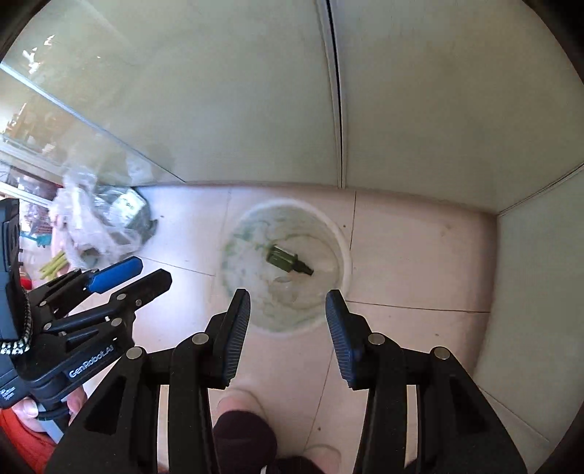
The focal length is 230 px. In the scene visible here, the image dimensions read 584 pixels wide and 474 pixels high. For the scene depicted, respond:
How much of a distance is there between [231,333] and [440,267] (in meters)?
0.457

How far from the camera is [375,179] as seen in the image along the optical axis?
30.6cm

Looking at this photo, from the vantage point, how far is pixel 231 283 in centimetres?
31.5

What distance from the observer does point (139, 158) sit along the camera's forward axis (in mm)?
334

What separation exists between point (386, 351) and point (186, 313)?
0.528 metres

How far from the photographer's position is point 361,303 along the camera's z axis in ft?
1.356

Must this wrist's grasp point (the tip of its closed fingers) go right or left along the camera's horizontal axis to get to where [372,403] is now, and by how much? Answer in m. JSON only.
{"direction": "right", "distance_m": 0.022}

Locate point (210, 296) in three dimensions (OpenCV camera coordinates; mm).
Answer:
(-172, 125, 486)

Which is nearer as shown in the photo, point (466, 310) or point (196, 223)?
point (466, 310)

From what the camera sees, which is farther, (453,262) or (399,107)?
(453,262)

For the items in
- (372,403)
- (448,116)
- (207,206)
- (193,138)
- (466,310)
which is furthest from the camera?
(207,206)

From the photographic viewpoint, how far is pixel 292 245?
416mm

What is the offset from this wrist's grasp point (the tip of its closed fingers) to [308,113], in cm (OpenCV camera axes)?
(2.1, -15.8, 6.0)

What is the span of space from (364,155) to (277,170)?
0.146m

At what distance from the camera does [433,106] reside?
0.425 ft

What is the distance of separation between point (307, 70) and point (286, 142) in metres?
0.118

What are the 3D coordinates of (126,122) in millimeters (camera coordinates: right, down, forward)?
(-212, -159, 213)

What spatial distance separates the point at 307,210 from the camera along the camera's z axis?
0.292m

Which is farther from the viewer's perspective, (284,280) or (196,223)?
(196,223)

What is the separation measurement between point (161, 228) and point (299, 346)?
457 mm

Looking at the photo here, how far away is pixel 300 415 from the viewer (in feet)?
1.312

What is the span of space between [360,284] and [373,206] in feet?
0.516

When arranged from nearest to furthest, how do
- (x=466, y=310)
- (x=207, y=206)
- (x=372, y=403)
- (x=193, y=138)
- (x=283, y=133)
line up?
(x=372, y=403) → (x=283, y=133) → (x=193, y=138) → (x=466, y=310) → (x=207, y=206)

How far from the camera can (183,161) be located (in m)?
0.345

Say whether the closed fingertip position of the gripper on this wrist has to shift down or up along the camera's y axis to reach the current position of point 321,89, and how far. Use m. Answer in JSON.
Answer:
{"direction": "up", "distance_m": 0.161}

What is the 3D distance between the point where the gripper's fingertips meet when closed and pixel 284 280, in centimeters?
28.5

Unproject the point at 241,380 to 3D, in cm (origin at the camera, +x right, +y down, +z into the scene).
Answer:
(-10.2, 32.1, 44.2)
